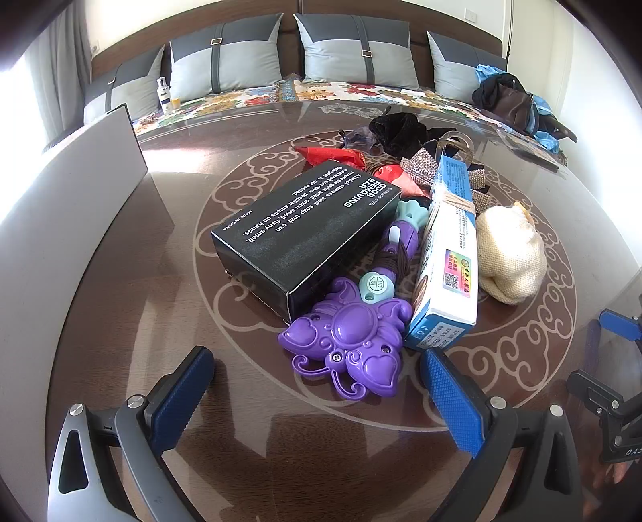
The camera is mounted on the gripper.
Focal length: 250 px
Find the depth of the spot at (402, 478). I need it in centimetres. approx. 7.9 cm
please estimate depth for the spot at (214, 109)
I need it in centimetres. approx. 63.1 cm
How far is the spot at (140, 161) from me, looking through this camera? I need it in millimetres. approx. 218 mm
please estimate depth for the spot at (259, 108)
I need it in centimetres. approx. 36.7 cm
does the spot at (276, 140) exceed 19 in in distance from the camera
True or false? false
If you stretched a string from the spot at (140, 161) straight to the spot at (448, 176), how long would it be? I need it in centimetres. approx. 31.7 cm
